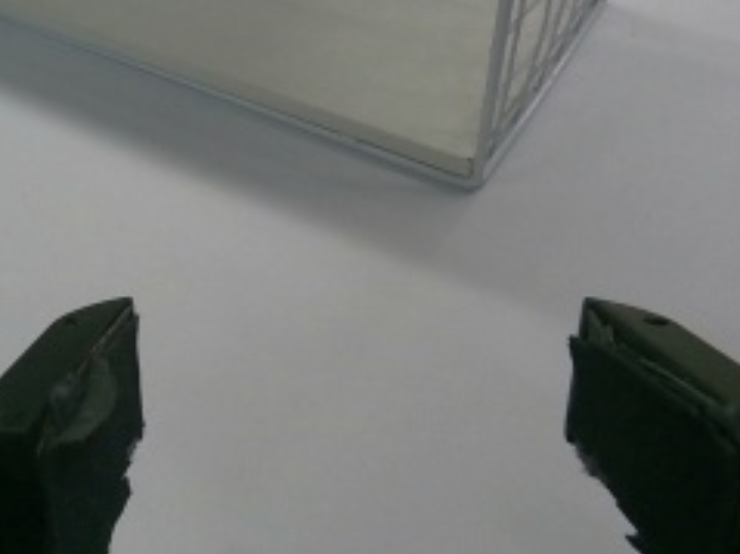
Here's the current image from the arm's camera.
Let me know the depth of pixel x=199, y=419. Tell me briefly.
The range from the camera to pixel x=199, y=419 is 214 millimetres.

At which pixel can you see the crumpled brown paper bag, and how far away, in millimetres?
I can't spot any crumpled brown paper bag.

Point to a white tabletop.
x=342, y=246

